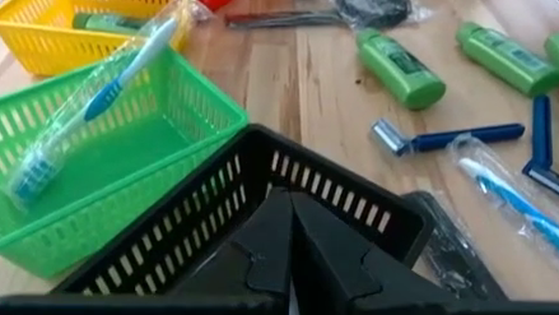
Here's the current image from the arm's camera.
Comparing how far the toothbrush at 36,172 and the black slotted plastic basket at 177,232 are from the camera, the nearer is the black slotted plastic basket.
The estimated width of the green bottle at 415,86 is 3.4 cm.
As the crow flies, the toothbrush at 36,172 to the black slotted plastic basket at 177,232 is 11.1 cm.
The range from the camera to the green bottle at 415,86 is 33.0 cm.
